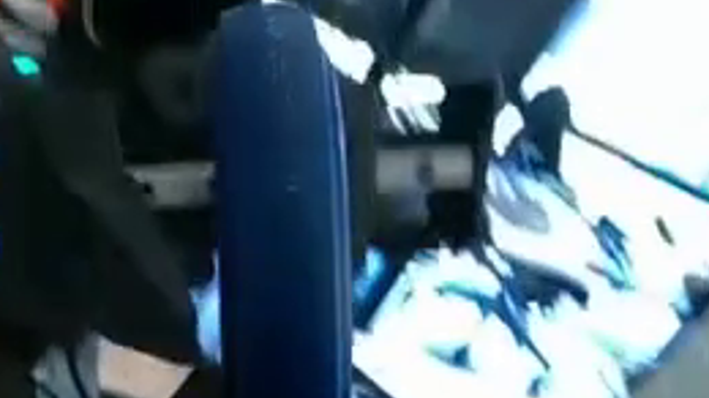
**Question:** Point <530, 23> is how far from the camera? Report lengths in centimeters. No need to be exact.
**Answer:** 356 centimeters.

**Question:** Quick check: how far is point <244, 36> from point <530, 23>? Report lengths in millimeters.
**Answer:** 3599 millimeters.

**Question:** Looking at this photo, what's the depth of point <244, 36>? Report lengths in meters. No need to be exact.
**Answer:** 0.08 meters.

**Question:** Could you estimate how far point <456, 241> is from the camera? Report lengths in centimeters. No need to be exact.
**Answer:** 27 centimeters.

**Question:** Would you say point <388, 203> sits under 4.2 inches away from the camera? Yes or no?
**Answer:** No.

